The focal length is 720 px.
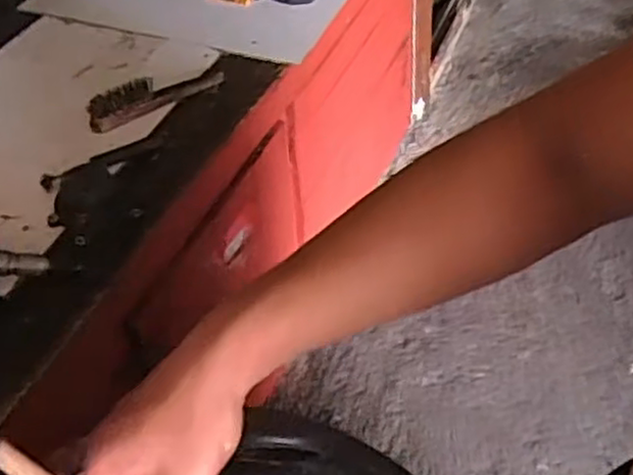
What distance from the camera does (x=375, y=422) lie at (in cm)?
144.7

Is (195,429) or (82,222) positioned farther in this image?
(82,222)

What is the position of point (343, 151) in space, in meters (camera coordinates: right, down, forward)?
(0.061, -0.196, 1.618)

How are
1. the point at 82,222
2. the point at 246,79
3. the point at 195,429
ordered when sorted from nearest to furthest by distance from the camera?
the point at 195,429
the point at 82,222
the point at 246,79

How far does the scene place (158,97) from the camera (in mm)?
1055

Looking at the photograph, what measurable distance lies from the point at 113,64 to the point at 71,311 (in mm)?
472

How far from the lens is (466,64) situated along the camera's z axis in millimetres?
2153

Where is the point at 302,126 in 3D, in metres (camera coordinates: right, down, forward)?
(-0.026, -0.208, 1.322)

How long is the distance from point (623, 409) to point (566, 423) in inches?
4.60

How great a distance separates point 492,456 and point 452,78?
1116 mm

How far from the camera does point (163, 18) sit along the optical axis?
122.8cm

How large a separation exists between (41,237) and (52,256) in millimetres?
57

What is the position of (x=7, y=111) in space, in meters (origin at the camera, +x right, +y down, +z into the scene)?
(-0.456, -0.186, 1.045)

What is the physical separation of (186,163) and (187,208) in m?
0.064

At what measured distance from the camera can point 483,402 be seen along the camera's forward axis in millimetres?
1469

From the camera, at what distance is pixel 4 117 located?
1033 millimetres

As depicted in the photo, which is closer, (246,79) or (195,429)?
(195,429)

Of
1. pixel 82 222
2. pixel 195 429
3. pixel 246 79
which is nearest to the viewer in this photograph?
pixel 195 429

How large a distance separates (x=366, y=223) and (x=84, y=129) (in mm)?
730

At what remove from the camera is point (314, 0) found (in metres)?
1.239

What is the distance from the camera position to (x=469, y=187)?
15.50 inches

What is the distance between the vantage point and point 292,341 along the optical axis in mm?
405
